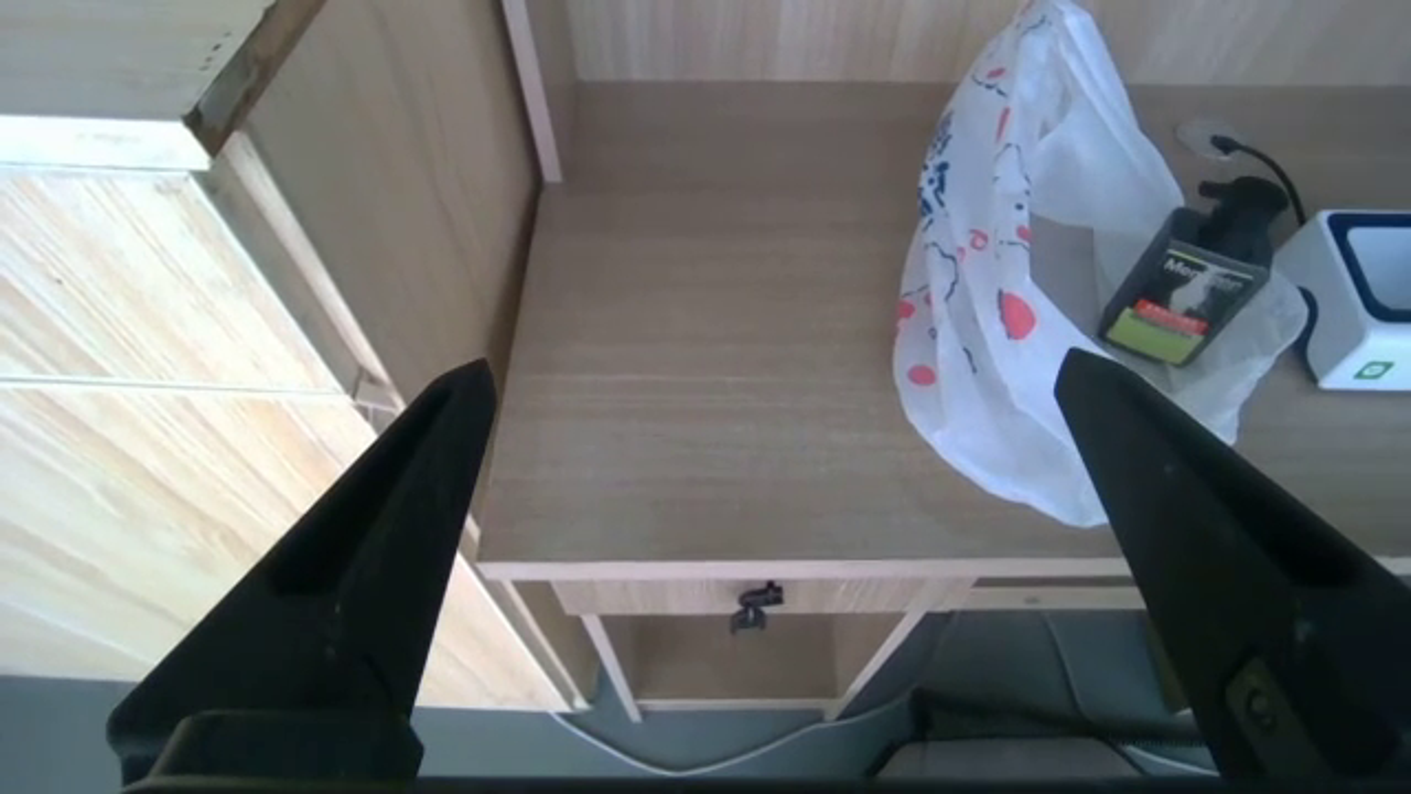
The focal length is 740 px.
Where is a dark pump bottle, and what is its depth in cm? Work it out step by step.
Location: (1198, 276)
Edges: (1142, 356), (1265, 181)
Apparent size = √((1265 - 1142)² + (356 - 181)²) = 214 px
Real size ≈ 12.8 cm
Distance = focal length × real size / apparent size = 740 × 12.8 / 214 = 44.3 cm
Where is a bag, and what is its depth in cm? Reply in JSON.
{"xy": [1050, 195], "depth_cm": 55.3}
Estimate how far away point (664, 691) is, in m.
0.961
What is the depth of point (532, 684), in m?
0.837
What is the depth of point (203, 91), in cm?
23.7
